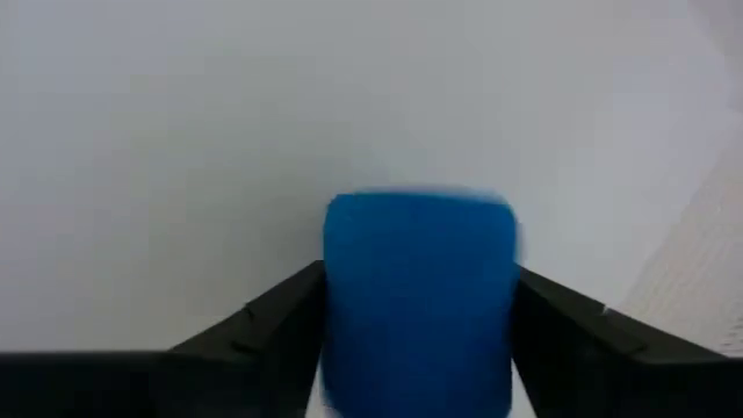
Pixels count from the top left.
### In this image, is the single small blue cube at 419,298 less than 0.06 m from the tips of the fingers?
Yep

